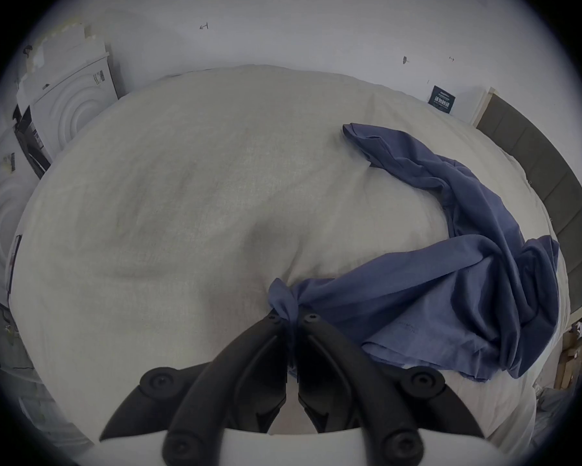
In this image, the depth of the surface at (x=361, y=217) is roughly 6 inches.
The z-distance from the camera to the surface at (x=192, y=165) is 7 inches.
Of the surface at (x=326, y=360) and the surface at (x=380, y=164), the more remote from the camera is the surface at (x=380, y=164).
